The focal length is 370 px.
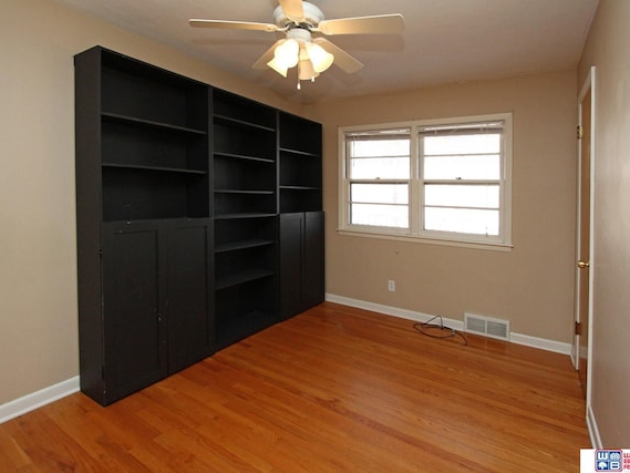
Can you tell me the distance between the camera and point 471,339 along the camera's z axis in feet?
11.5

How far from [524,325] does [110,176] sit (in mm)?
3751

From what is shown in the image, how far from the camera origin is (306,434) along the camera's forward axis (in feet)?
6.88

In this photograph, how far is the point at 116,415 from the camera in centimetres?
224

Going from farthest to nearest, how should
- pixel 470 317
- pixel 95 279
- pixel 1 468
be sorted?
pixel 470 317, pixel 95 279, pixel 1 468

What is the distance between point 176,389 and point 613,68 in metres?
3.14

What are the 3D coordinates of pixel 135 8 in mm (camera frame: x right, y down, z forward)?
(-1158, -1473, 2373)

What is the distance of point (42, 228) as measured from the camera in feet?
7.61

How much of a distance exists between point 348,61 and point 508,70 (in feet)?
6.02

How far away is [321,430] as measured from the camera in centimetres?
213

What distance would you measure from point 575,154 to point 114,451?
389 cm

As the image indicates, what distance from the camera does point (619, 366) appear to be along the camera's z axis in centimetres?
157

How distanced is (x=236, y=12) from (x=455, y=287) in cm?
310

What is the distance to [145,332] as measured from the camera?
2566 millimetres

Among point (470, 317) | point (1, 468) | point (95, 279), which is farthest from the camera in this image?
point (470, 317)

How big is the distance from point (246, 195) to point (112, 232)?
1735mm

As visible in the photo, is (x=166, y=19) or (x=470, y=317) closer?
(x=166, y=19)

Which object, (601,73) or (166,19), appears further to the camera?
(166,19)

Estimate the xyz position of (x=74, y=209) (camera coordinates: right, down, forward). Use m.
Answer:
(-1.61, -0.18, 2.47)

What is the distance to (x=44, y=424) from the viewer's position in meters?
2.16

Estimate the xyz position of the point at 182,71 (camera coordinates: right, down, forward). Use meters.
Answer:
(-1.13, -1.41, 3.13)

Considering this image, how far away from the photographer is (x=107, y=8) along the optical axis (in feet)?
7.85

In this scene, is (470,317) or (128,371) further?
(470,317)
